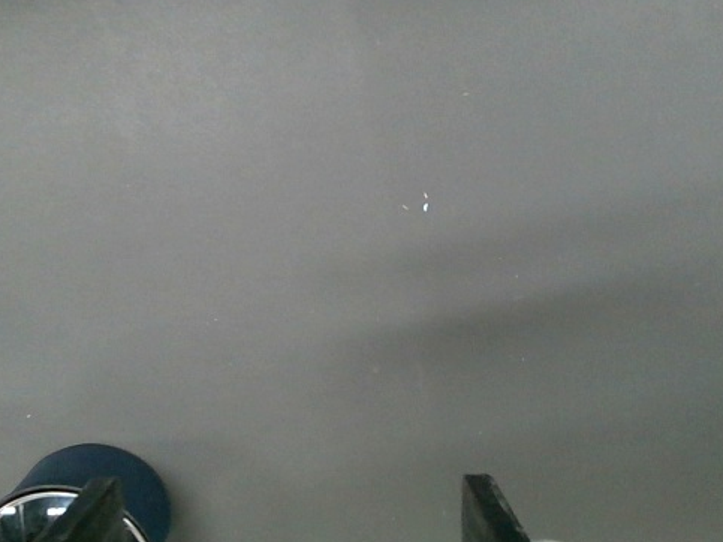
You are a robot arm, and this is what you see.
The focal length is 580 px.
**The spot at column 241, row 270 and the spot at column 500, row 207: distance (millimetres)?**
approx. 249 millimetres

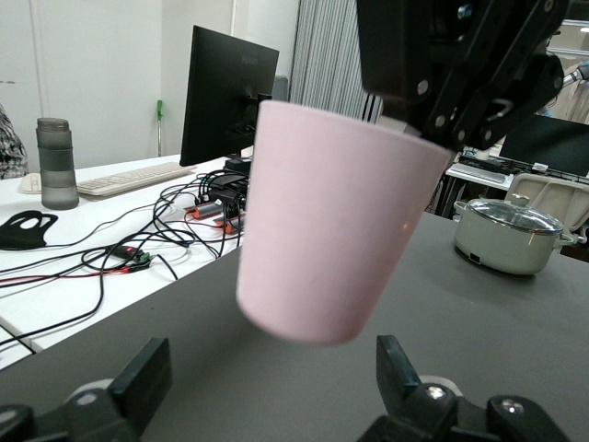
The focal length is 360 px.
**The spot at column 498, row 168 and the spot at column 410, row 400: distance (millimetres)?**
approx. 2621 millimetres

